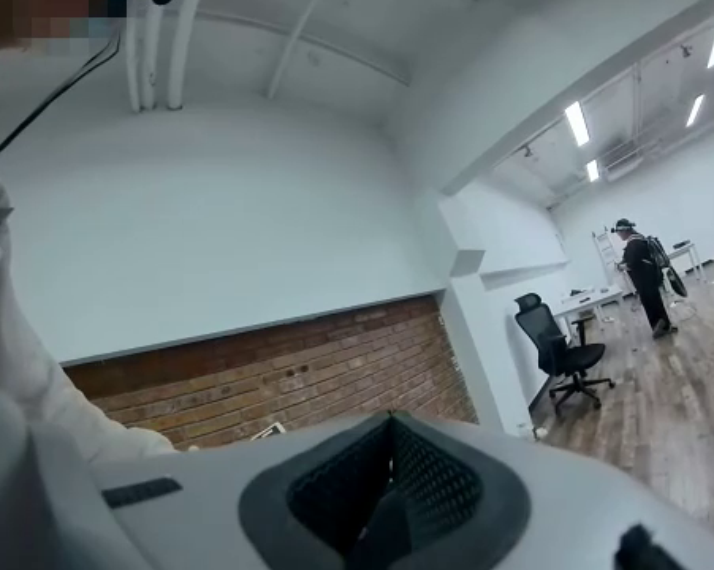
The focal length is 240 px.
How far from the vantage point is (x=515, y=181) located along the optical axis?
3.628 m

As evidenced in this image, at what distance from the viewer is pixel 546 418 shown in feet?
5.134

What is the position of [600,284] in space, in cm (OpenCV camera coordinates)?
(558.1, -7.7, 384.1)

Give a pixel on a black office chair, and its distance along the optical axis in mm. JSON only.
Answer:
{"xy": [572, 358], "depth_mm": 1599}

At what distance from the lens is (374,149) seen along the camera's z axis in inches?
73.29

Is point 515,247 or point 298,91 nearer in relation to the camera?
point 298,91

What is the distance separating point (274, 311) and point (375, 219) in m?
0.893

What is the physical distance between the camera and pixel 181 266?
893 mm

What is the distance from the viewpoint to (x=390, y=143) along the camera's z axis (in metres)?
2.026

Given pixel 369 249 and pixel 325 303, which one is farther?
pixel 369 249

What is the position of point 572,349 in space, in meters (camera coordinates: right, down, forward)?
(2.156, 0.644, 1.783)

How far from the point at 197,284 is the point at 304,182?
0.824 metres

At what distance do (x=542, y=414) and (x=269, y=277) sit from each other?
2.560m

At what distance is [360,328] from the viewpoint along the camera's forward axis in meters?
1.338

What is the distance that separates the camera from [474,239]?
1662 millimetres

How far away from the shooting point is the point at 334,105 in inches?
70.23

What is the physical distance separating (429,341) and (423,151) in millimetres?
1495
